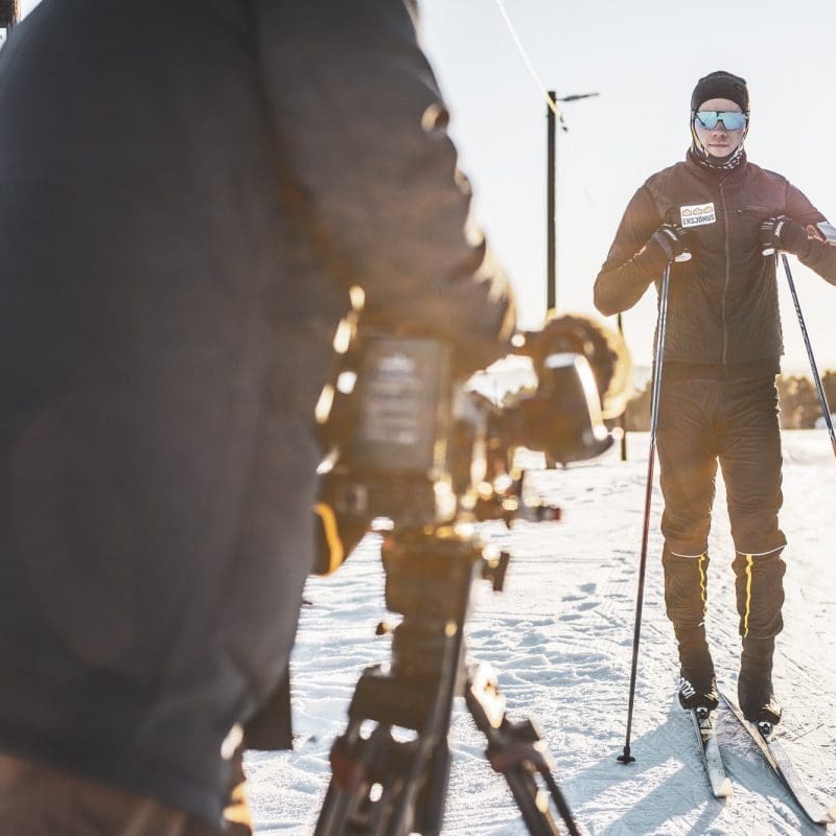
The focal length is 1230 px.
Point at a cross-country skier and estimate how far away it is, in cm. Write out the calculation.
Location: (721, 371)
Endpoints: (716, 702), (721, 70)
Apparent size = √((721 - 716)² + (702 - 70)²) = 632 px
True size ≈ 178.2 cm
Depth = focal length × true size / apparent size = 1230 × 178.2 / 632 = 346.8 cm
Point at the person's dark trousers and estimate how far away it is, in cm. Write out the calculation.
Location: (749, 504)
Endpoints: (704, 665), (719, 381)
Apparent size = √((719 - 704)² + (665 - 381)²) = 284 px
True size ≈ 79.6 cm
Depth = focal length × true size / apparent size = 1230 × 79.6 / 284 = 344.7 cm
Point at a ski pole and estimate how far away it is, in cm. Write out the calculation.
Location: (648, 503)
Endpoints: (625, 762), (667, 265)
Apparent size = √((667 - 625)² + (762 - 265)²) = 499 px
True size ≈ 144.3 cm
Depth = focal length × true size / apparent size = 1230 × 144.3 / 499 = 355.7 cm
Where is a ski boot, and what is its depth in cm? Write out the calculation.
Location: (759, 684)
Endpoints: (752, 639), (763, 736)
Apparent size = √((763 - 752)² + (736 - 639)²) = 98 px
True size ≈ 27.0 cm
Depth = focal length × true size / apparent size = 1230 × 27.0 / 98 = 338.9 cm
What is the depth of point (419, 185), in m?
1.70
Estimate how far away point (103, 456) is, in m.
1.63
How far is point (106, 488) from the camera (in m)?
1.63
